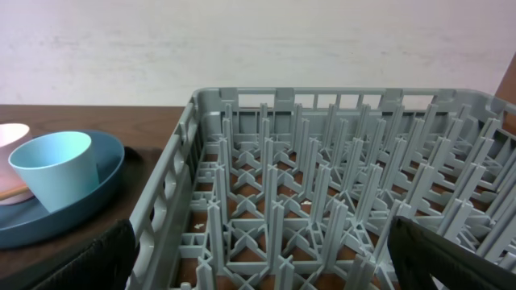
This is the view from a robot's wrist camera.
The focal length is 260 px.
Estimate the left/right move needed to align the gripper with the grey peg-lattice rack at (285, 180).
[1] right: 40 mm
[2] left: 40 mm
1
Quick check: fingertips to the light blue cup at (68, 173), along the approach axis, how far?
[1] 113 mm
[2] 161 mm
2
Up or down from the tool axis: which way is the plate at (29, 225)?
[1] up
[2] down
2
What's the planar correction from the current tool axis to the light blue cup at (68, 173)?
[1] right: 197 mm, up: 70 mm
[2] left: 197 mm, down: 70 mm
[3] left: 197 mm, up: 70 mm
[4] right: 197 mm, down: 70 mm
2
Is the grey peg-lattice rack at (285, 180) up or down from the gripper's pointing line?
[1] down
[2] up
1
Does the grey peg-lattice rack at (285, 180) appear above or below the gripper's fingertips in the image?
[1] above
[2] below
1
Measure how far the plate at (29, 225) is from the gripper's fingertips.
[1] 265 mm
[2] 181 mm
1
